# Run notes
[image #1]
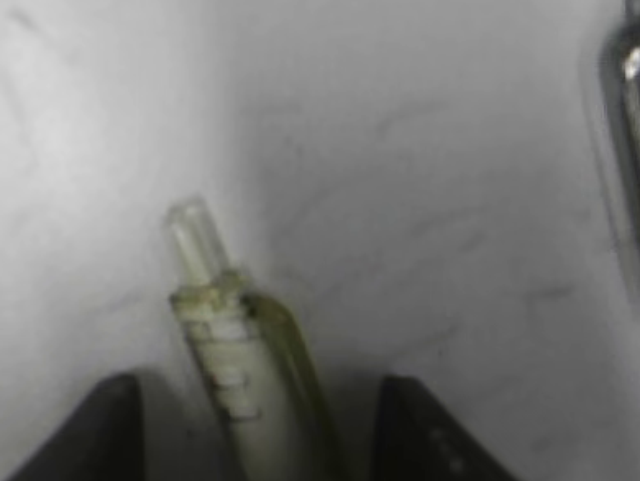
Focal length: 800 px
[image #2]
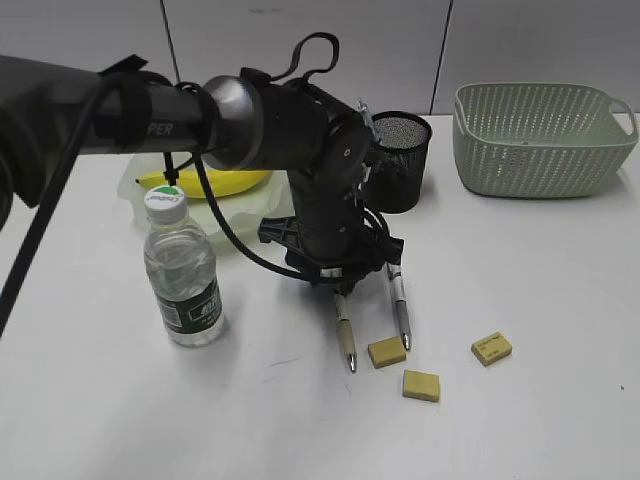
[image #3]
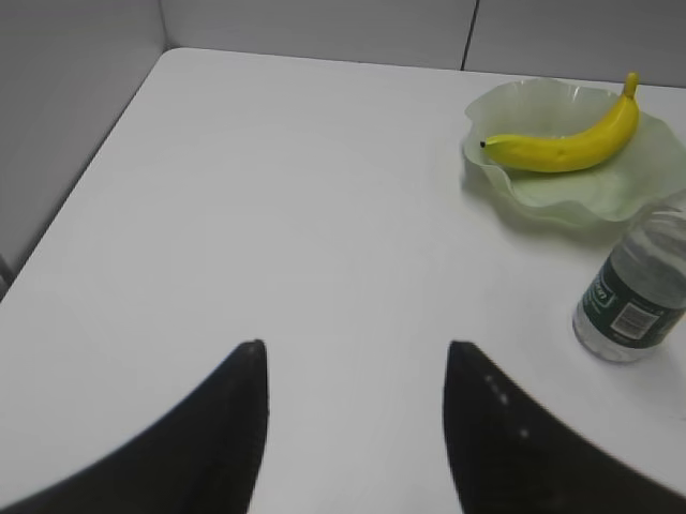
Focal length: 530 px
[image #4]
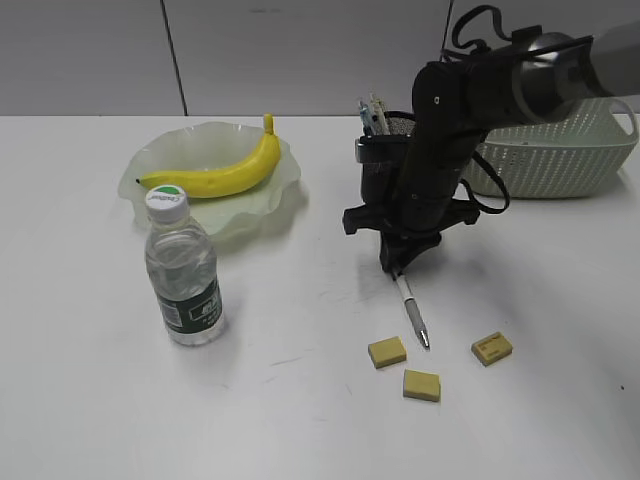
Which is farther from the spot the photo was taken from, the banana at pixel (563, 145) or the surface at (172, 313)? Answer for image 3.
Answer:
the banana at pixel (563, 145)
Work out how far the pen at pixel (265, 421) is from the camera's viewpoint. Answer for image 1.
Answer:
about 4.6 inches
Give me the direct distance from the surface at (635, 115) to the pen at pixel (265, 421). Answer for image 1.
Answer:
about 2.7 inches
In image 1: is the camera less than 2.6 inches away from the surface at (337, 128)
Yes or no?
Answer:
no
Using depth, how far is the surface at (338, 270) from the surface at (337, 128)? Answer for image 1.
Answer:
about 0.8 inches
